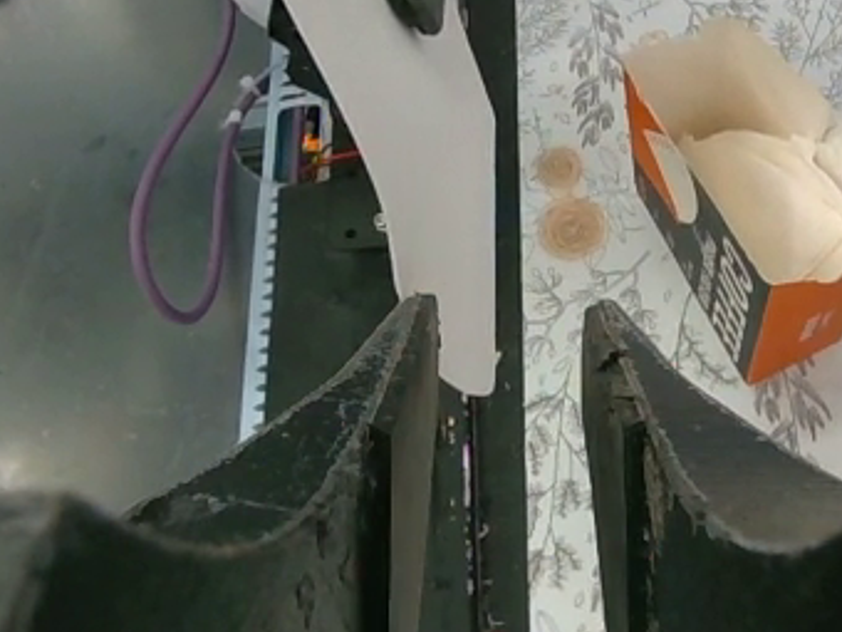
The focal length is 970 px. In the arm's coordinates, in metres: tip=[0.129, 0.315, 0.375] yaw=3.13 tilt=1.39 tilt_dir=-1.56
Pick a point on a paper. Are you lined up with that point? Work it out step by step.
Paper: at (407, 90)
Where the gripper would land if lowered vertically: (618, 605)
Offset right in the picture ≈ -0.018 m
Offset up in the picture ≈ 0.044 m
Picture right, in the arm's axes = (cos(yaw), sin(yaw)) = (cos(3.13), sin(3.13)) = (-1.000, 0.012)
Picture up, in the arm's axes = (-sin(yaw), cos(yaw)) = (-0.012, -1.000)
Move = offset right * picture right + offset up * picture up = -0.018 * (-1.000, 0.012) + 0.044 * (-0.012, -1.000) = (0.017, -0.044) m
Goal = tip + move = (0.129, 0.315) + (0.017, -0.044) = (0.146, 0.271) m
Length of the move = sqrt(0.017^2 + (-0.044)^2) = 0.047 m
Lined up (within 0.02 m)? 0.047 >= 0.02, so no
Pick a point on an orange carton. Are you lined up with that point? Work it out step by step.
Orange carton: at (726, 122)
Where the gripper would land if lowered vertically: (618, 605)
Offset right in the picture ≈ 0.071 m
Offset up in the picture ≈ 0.217 m
Picture right, in the arm's axes = (cos(yaw), sin(yaw)) = (cos(3.13), sin(3.13)) = (-1.000, 0.012)
Picture up, in the arm's axes = (-sin(yaw), cos(yaw)) = (-0.012, -1.000)
Move = offset right * picture right + offset up * picture up = 0.071 * (-1.000, 0.012) + 0.217 * (-0.012, -1.000) = (-0.074, -0.216) m
Goal = tip + move = (0.129, 0.315) + (-0.074, -0.216) = (0.055, 0.099) m
Length of the move = sqrt((-0.074)^2 + (-0.216)^2) = 0.228 m
Lined up (within 0.02 m)? 0.228 >= 0.02, so no
